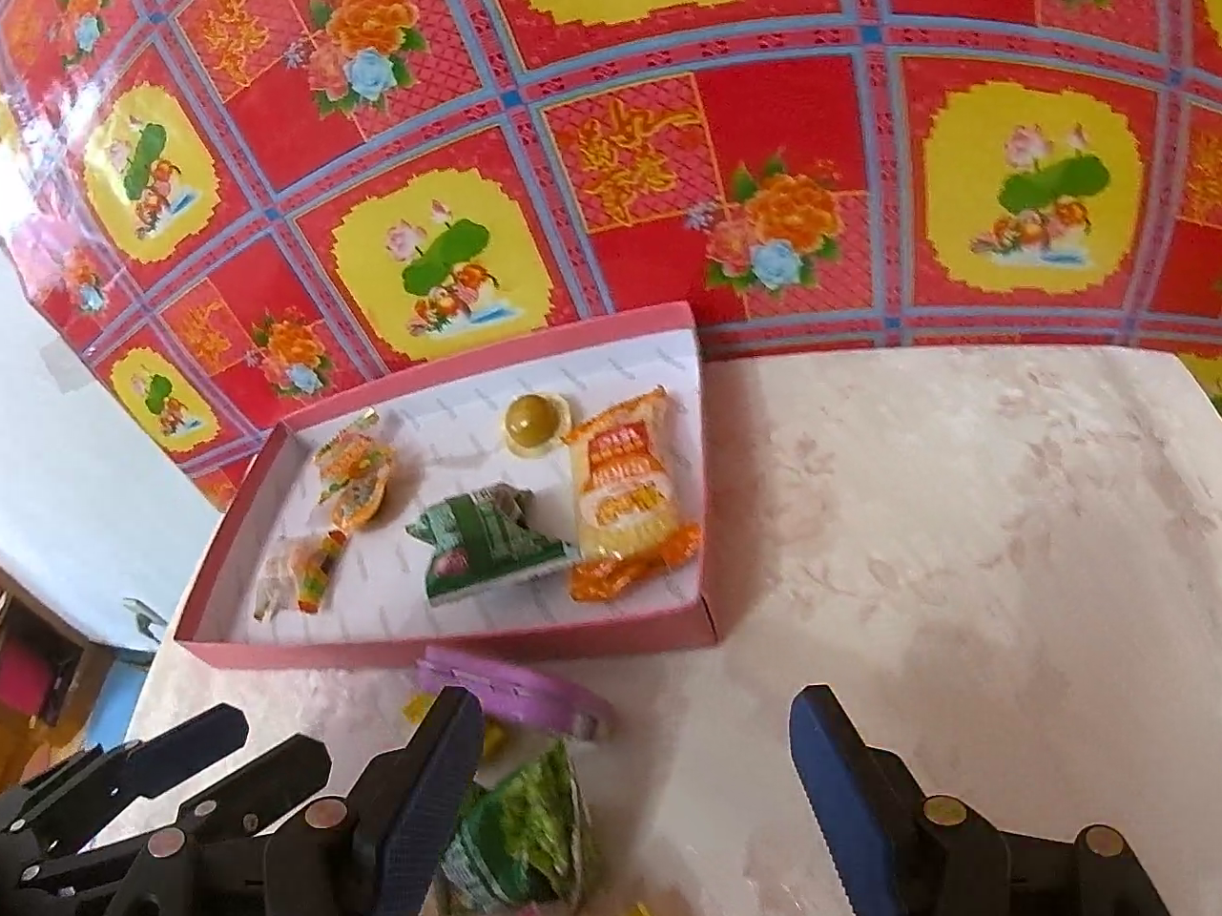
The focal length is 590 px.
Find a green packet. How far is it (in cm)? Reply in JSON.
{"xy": [482, 537], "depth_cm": 20.5}
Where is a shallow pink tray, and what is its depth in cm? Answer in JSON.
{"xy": [445, 408], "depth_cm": 32.5}
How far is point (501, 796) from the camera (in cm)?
14.8
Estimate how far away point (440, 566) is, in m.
0.203
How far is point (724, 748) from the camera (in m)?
0.175
